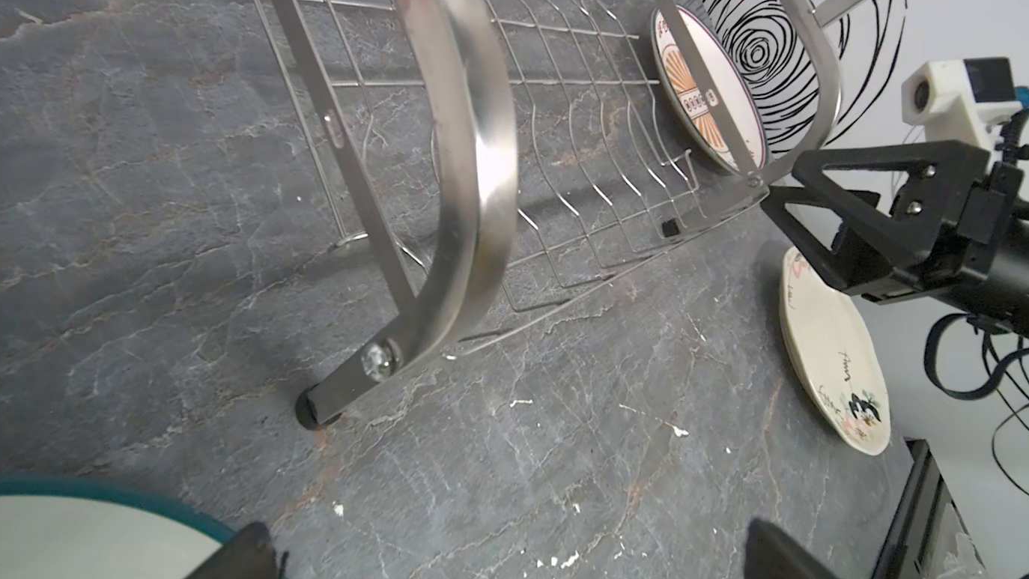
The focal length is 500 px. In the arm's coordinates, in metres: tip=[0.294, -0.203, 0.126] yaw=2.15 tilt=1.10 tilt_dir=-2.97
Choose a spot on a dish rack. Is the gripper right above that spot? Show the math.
Dish rack: at (484, 114)
Going straight down, the gripper lands at: (299, 549)
Error right in the picture ≈ -0.026 m (measured parallel to the ground, though from here the point appears right of the landing spot)
Error up in the picture ≈ 0.066 m
Picture right, in the arm's axes = (cos(yaw), sin(yaw)) = (cos(2.15), sin(2.15)) = (-0.547, 0.837)
Picture up, in the arm's axes = (-sin(yaw), cos(yaw)) = (-0.837, -0.547)
Move = error right × picture right + error up × picture up = -0.026 × (-0.547, 0.837) + 0.066 × (-0.837, -0.547) = (-0.041, -0.058) m
Target = tip + move = (0.294, -0.203) + (-0.041, -0.058) = (0.253, -0.261) m
Length of the move = √((-0.041)² + (-0.058)²) = 0.071 m
Lined up (within 0.02 m)? 0.071 ≥ 0.02, so no
